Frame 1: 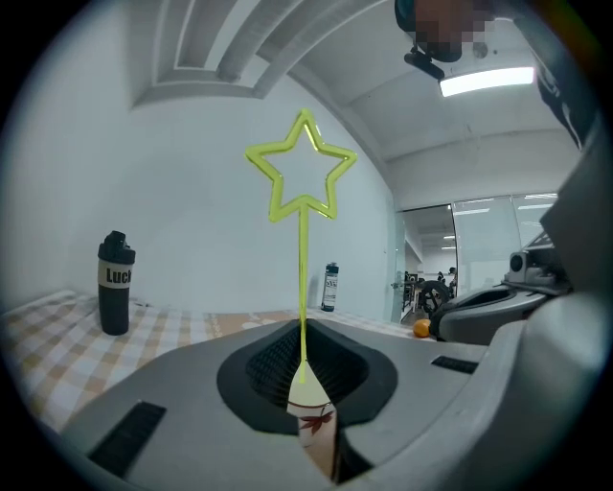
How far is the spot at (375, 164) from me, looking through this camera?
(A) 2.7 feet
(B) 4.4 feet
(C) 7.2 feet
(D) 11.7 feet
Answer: C
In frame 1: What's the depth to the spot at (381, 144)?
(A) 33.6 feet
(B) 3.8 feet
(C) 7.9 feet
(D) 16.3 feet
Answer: C
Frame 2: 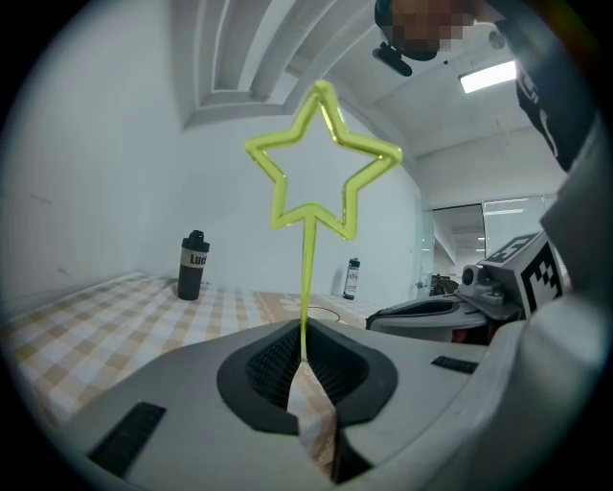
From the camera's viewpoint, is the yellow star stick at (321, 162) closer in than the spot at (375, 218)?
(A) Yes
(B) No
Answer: A
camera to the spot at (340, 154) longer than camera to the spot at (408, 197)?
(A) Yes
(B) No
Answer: B
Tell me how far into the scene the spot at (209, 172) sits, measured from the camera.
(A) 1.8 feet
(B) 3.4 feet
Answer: A
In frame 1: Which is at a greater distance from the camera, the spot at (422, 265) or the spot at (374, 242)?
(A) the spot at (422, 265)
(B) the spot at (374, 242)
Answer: A
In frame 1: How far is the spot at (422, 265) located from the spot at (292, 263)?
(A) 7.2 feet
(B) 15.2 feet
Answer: B
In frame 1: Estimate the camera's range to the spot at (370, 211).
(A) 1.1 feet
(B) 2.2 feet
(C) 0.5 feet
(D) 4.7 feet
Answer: D
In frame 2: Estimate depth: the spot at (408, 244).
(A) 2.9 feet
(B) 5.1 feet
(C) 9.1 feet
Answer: B
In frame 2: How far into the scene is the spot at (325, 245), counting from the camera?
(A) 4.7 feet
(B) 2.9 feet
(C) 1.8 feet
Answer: B
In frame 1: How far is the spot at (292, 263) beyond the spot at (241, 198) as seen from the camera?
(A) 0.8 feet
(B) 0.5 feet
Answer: B
